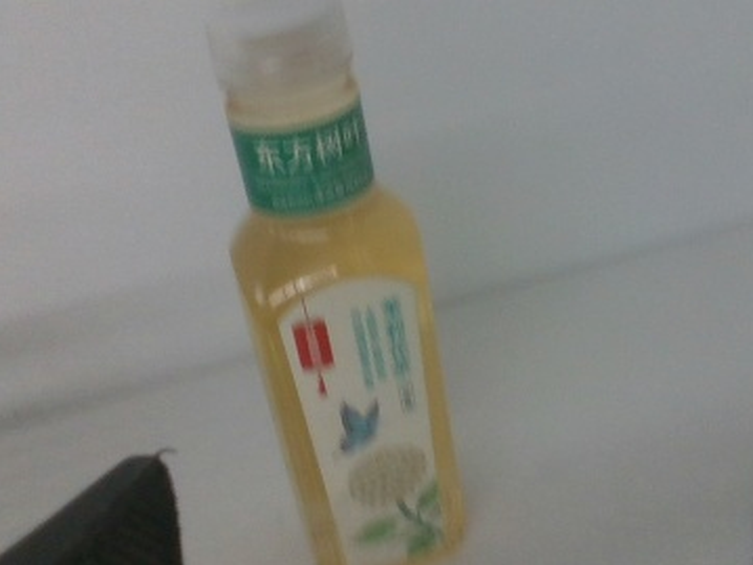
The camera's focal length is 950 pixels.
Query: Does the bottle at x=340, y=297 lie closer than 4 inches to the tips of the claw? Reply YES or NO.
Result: NO
